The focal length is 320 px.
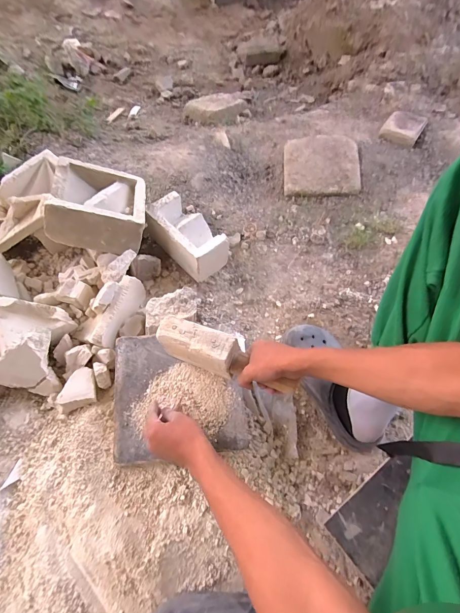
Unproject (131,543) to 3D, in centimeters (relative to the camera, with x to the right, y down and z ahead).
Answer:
(-15.3, 36.9, 46.8)

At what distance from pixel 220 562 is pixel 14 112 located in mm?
1344

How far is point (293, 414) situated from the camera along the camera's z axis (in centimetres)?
62.3

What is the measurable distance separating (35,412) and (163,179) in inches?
26.89

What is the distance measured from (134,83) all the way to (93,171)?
1.062m

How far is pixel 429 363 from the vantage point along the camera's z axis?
1.168 ft

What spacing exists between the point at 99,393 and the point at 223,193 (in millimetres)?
633

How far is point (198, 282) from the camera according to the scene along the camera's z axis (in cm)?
79.9

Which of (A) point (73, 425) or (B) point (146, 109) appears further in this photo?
(B) point (146, 109)

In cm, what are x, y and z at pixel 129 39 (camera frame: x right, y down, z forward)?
(-51.2, -134.9, 171.2)

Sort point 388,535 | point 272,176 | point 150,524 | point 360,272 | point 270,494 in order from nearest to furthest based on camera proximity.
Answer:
point 388,535 < point 150,524 < point 270,494 < point 360,272 < point 272,176

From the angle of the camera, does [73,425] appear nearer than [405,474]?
No

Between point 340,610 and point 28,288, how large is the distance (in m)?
0.848

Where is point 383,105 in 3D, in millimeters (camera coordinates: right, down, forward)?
(498, -646, 1096)

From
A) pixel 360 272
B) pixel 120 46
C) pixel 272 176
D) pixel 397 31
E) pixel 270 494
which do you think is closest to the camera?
pixel 270 494

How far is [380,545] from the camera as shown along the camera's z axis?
1.436ft

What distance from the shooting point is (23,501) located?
527mm

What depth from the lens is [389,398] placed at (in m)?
0.392

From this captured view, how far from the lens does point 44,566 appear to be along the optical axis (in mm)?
455

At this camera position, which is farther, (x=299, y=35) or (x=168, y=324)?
(x=299, y=35)

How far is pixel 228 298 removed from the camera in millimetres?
786

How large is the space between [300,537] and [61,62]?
6.477 ft

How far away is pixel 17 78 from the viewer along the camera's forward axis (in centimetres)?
137.4
